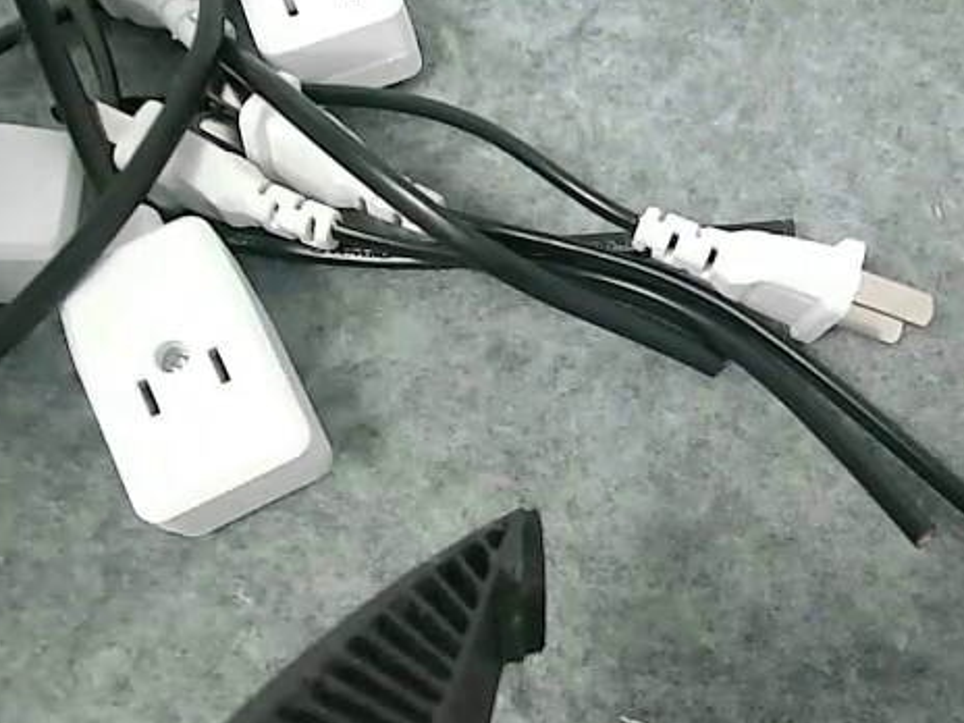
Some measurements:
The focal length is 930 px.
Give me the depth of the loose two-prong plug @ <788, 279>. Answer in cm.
Approximately 17 cm.
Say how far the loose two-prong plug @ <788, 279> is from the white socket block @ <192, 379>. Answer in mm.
Approximately 102 mm.
